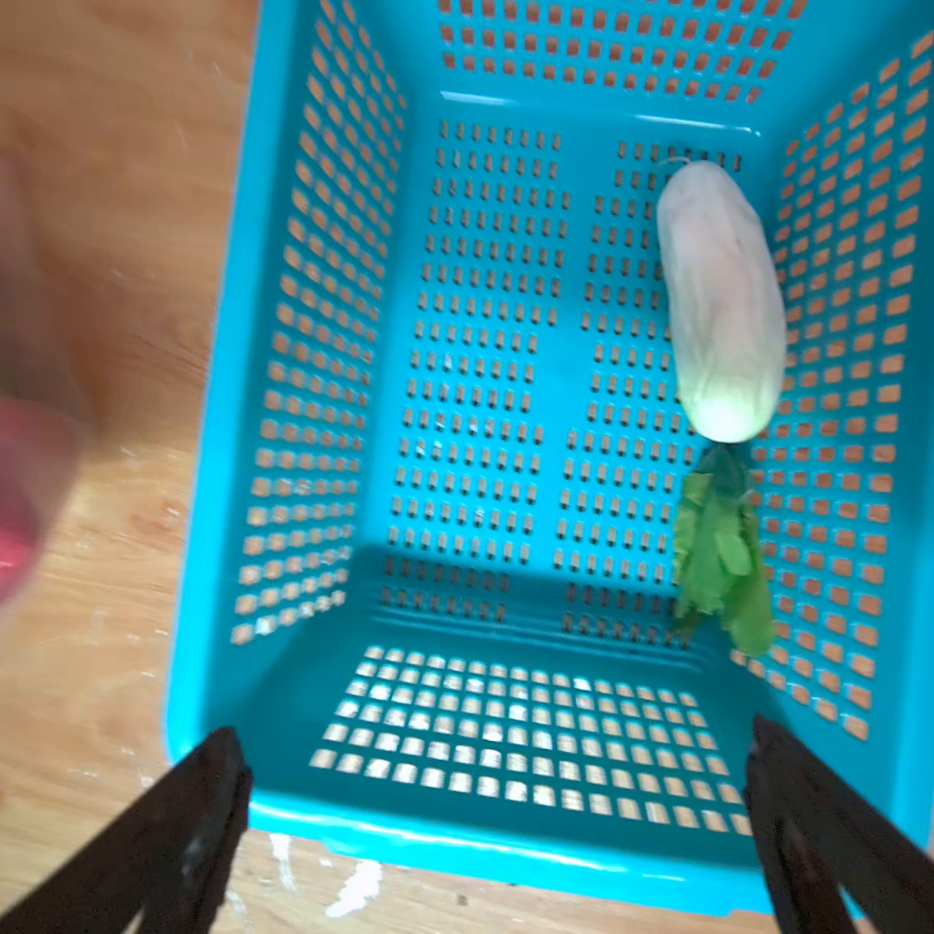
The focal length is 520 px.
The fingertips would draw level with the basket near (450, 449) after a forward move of 196 mm.
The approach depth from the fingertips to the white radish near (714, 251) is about 193 mm.
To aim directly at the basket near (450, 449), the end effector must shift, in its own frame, down.
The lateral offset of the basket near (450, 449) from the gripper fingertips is 23 mm to the left.
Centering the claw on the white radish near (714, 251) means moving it 104 mm to the right and 56 mm up.
